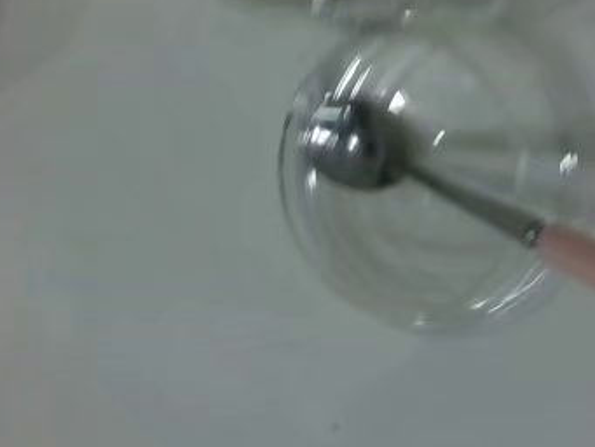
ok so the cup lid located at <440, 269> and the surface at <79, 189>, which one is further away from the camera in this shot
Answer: The surface at <79, 189>
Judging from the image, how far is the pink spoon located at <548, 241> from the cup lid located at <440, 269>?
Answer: About 0.058 meters
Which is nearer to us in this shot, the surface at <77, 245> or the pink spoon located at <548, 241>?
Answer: The pink spoon located at <548, 241>
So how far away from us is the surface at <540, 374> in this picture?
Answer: About 0.275 meters
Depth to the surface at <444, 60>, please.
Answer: About 0.282 meters
